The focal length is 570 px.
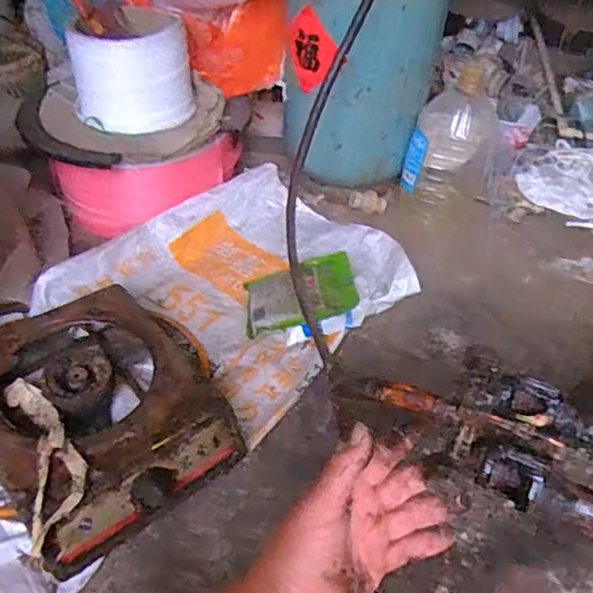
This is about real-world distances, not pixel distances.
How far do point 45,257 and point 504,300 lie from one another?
94.6cm

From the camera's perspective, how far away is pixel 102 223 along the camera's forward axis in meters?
1.231

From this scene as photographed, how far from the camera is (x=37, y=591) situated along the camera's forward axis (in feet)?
2.311

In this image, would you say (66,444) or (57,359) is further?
(57,359)

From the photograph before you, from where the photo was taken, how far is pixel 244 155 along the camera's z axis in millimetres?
1373

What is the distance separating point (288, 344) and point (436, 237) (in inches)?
19.14

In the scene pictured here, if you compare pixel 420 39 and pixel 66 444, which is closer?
pixel 66 444

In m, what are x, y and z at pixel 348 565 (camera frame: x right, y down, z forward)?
(0.032, 0.164, 0.345)

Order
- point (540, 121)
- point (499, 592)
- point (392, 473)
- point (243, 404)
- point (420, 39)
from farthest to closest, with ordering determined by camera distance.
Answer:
point (540, 121) → point (420, 39) → point (243, 404) → point (499, 592) → point (392, 473)

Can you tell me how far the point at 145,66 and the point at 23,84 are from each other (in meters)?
0.862

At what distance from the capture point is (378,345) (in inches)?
40.55

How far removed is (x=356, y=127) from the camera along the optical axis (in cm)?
116.6

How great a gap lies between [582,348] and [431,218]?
0.454m

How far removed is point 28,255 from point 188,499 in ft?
2.079

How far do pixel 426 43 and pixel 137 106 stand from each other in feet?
1.920

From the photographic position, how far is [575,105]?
62.77 inches

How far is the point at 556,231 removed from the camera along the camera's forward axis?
1.310 meters

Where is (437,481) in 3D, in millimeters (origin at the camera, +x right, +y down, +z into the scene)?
(89, 116, 356)

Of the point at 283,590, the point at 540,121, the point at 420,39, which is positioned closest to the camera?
the point at 283,590

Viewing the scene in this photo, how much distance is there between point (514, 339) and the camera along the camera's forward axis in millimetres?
1059

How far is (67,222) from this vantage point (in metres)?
1.210

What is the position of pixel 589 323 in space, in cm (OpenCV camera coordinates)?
(56.8, 5.3, 109.6)

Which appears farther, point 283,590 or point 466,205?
point 466,205
